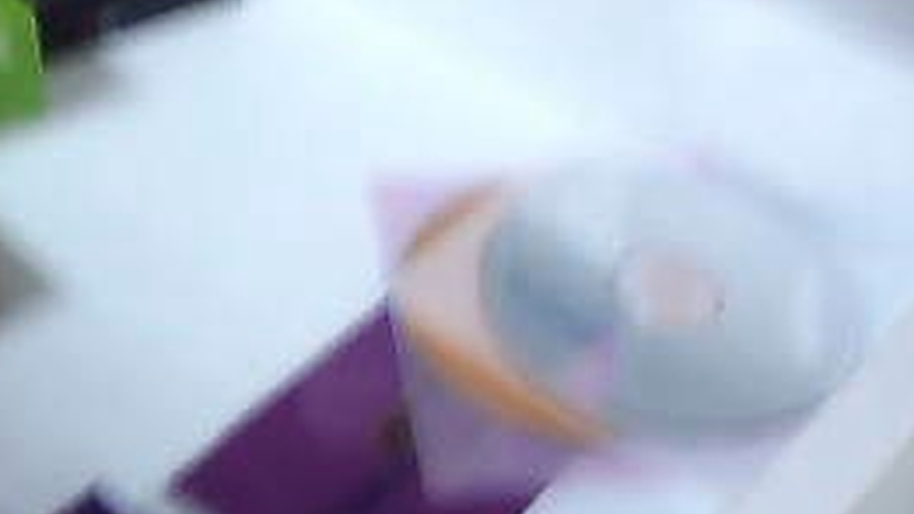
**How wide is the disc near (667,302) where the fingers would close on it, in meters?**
~0.114 meters

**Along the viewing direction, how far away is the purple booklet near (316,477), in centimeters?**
~44.6 centimeters

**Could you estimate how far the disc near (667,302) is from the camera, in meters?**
~0.501 meters

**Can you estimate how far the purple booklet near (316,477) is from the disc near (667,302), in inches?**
~5.2 inches

